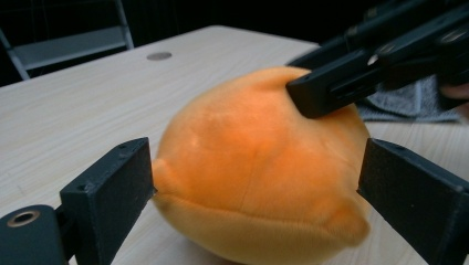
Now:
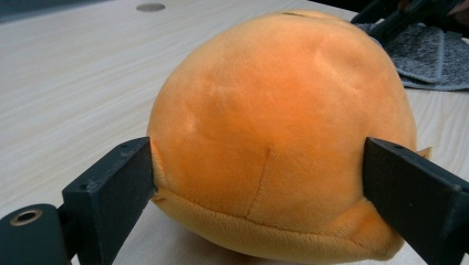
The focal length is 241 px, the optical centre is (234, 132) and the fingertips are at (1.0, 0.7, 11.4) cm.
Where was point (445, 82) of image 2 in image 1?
[424, 115]
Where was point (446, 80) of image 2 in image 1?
[425, 113]
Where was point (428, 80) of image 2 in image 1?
[408, 113]
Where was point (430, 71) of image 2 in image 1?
[410, 105]
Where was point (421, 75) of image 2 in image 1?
[402, 110]
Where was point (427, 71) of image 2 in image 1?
[407, 106]
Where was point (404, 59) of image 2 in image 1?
[385, 96]
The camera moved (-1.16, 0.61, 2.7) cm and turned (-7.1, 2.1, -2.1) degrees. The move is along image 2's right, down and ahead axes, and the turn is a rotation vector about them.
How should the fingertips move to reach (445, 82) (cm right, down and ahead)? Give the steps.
In image 1: (424, 115)
Lens distortion: small
Without the rotation = (424, 115) rotated by (7.1, -2.1, 2.1) degrees = (414, 92)
Shift in x = 414 - 445 = -31 px
Pixels from centre = 414 - 234 = 180 px
Depth = (focal length * move right - pixels from centre * move ahead) / shift = (241 * (-1.16) - 180 * 2.7) / (-31) = (-279.56 - 486) / (-31) = -765.56 / (-31) = 24.7 cm
Right of the camera ~ 21.8 cm
Down from the camera ~ -5.2 cm
From the fingertips = (right, down, depth) - fingertips = (21.8, -5.2, 24.7) - (1.0, 0.7, 11.4) = (20.8, -5.9, 13.3) cm
Between the fingers? no
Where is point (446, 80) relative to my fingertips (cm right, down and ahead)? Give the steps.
In image 1: (425, 113)
Lens distortion: small
Without the rotation = (425, 113) rotated by (7.1, -2.1, 2.1) degrees = (415, 90)
Shift in x = 415 - 446 = -31 px
Pixels from centre = 415 - 234 = 181 px
Depth = (focal length * move right - pixels from centre * move ahead) / shift = (241 * (-1.16) - 181 * 2.7) / (-31) = (-279.56 - 488.7) / (-31) = -768.26 / (-31) = 24.8 cm
Right of the camera ~ 22.0 cm
Down from the camera ~ -5.5 cm
From the fingertips = (right, down, depth) - fingertips = (22.0, -5.5, 24.8) - (1.0, 0.7, 11.4) = (21.0, -6.2, 13.4) cm
Between the fingers? no
